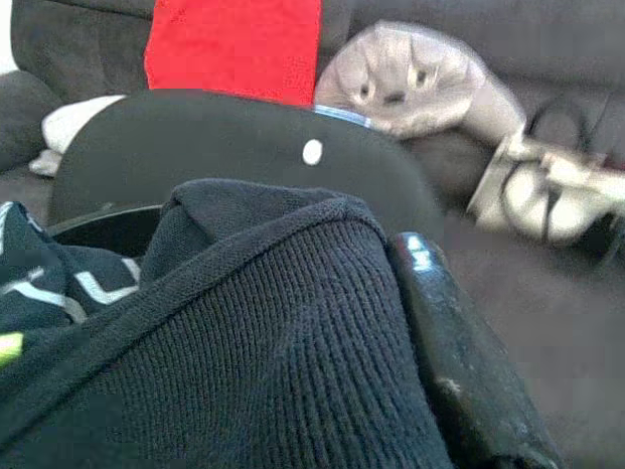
Estimate how far the point at <354, 151> lies from the point at <422, 65> in the physical scene.
1: 11in
2: 19in
2: 19in
i need the depth for the point at <388, 383>
1: 2in
2: 5in
1: 2in
From the camera's viewpoint, is the point at <92, 348> closer in than the point at <354, 151>?
1: Yes
2: No
1: Yes
Is the point at <529, 290> less than 16in from the camera?
1: Yes
2: No
2: No
Could you estimate how far the point at <89, 376> is from the camera?
1: 7in
2: 3in
2: 3in
I need the actual distance from the point at <89, 376> to the point at <529, 290>, not the on-screen one.
1: 54in
2: 16in
3: 30in
4: 99in
3: 30in
